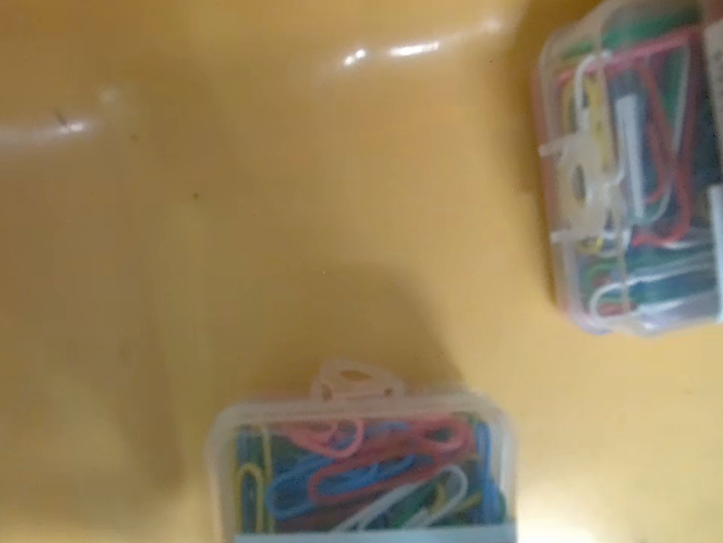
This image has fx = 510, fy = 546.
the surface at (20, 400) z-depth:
0.10 m
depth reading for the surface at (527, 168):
0.10 m
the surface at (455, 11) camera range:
0.09 m
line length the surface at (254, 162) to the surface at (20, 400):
0.06 m
